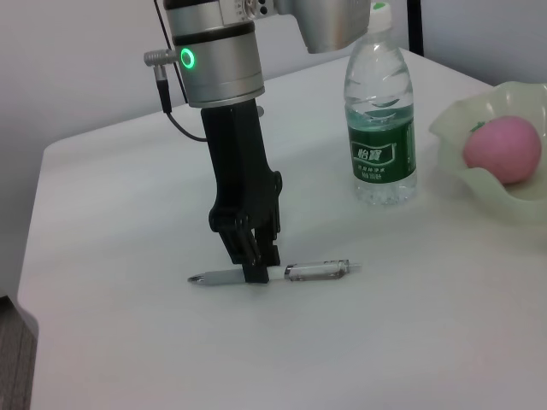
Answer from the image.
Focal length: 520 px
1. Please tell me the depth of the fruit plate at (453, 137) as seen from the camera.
~49.6 cm
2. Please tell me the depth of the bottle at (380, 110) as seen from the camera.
~43.6 cm
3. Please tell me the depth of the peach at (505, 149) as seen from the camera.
~45.2 cm
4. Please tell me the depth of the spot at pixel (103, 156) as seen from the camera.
~72.3 cm
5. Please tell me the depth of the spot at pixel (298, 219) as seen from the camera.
~50.6 cm
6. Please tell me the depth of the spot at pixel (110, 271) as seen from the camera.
~48.9 cm
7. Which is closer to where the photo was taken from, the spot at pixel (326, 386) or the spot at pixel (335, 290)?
The spot at pixel (326, 386)
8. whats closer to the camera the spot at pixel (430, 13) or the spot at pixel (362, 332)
The spot at pixel (362, 332)
